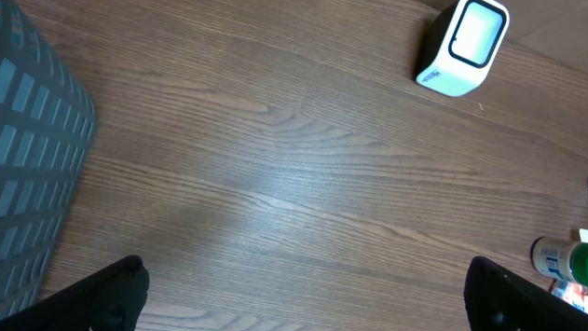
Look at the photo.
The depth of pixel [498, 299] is 2.7 inches.
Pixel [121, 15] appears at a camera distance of 15.5 inches.
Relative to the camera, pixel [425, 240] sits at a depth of 18.5 inches.
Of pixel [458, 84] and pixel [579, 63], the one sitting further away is pixel [579, 63].
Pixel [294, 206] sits 16.8 inches from the camera.
